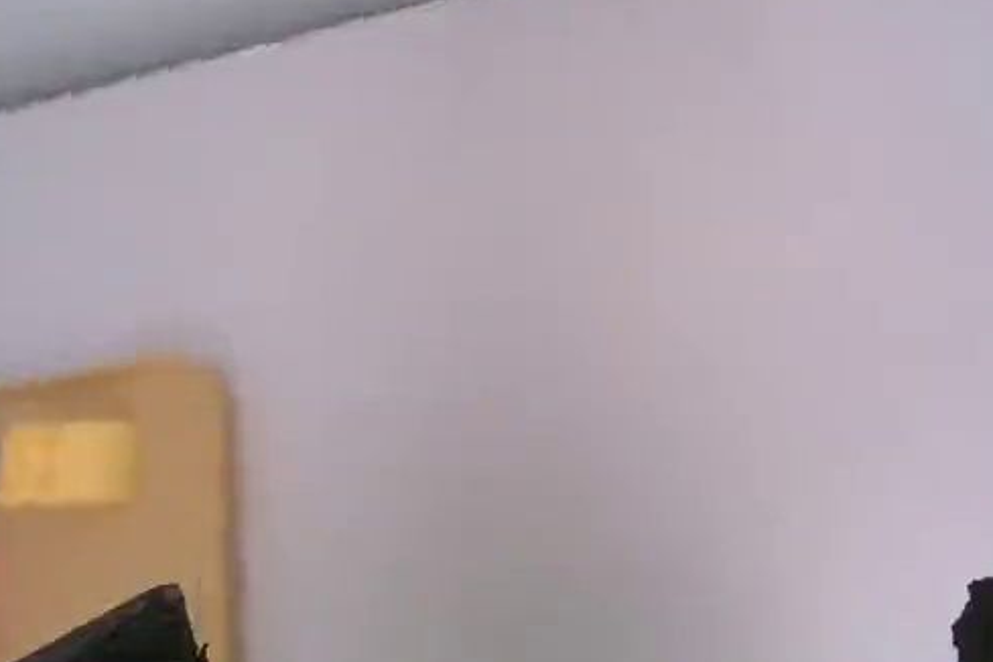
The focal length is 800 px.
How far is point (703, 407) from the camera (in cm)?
30.0
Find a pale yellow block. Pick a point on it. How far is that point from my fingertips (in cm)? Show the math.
Where the fingertips would meet: pixel (580, 628), depth: about 9.5 cm
Pale yellow block: pixel (70, 461), depth: about 31.7 cm
Forward = object depth - fingertip depth = 31.7 - 9.5 = 22.2 cm
Right of the fingertips: about -20.5 cm
Down from the fingertips: about 1.4 cm
Straight-line distance = sqrt(forward^2 + right^2 + down^2) = sqrt(22.2^2 + (-20.5)^2 + 1.4^2) = 30.2 cm
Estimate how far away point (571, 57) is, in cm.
35.8
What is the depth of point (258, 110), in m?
0.376
